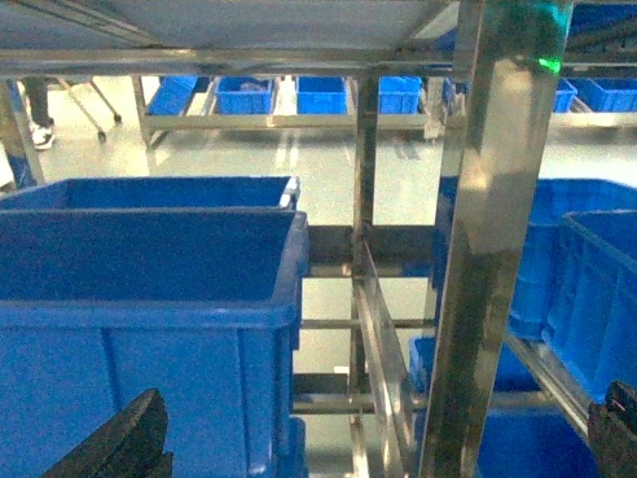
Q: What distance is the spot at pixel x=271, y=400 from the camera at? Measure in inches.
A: 16.2 in
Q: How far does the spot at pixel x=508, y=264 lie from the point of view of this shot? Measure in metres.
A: 0.263 m
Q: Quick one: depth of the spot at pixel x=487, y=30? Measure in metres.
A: 0.213 m
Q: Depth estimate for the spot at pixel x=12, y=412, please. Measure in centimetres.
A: 42.7 cm
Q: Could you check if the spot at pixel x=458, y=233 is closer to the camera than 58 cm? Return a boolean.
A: true
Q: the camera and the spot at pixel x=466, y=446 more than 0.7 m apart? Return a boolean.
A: false
